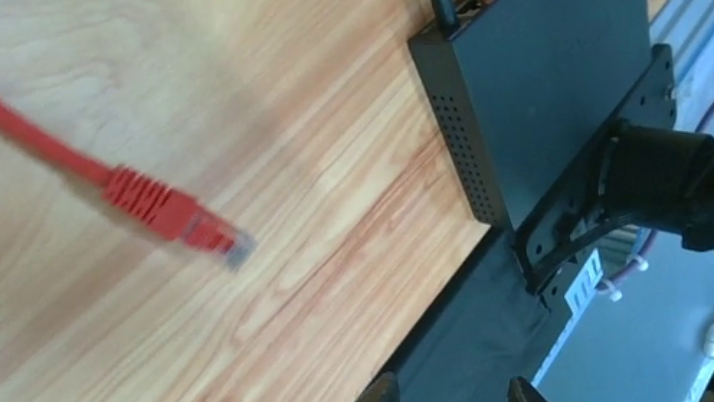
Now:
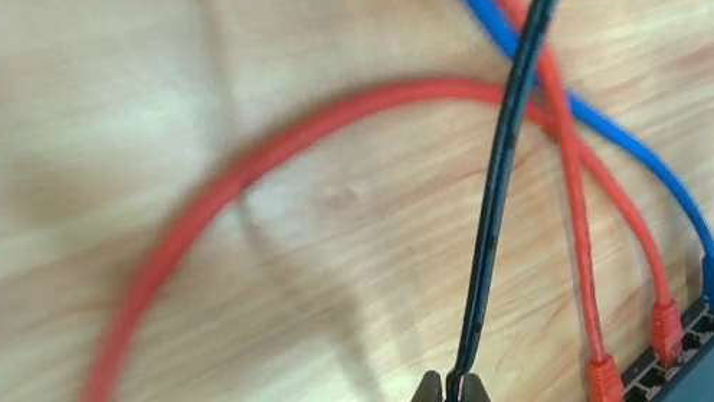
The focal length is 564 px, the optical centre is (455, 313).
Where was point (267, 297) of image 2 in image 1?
out of view
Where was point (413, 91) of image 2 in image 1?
out of view
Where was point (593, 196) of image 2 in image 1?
out of view
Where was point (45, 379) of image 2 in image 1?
out of view
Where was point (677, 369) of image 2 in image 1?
out of view
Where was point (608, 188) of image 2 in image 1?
out of view
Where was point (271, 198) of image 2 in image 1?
out of view
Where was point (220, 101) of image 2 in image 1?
out of view
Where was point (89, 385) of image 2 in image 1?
out of view
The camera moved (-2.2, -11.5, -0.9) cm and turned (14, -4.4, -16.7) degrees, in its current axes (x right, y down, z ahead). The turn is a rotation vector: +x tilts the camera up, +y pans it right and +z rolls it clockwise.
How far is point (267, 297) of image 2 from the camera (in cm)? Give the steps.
Same point in image 1: out of view, so can't triangulate
Depth: about 14.7 cm
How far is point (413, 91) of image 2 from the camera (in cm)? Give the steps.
Same point in image 1: out of view, so can't triangulate
Depth: about 15.1 cm
